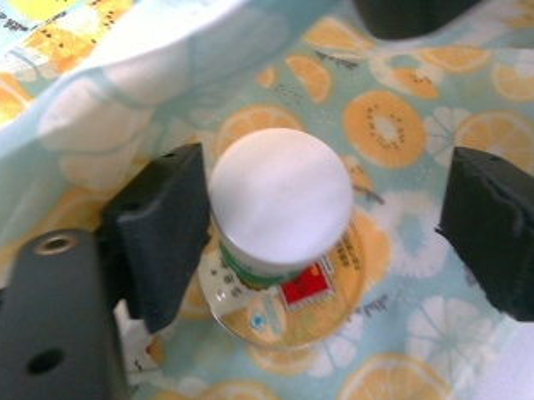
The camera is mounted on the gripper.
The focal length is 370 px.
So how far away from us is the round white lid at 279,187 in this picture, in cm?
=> 10.5 centimeters
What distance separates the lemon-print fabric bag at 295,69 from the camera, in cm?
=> 21.2 centimeters
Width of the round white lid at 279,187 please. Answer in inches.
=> 1.5 inches
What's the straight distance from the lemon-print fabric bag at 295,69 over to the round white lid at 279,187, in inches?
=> 5.1 inches
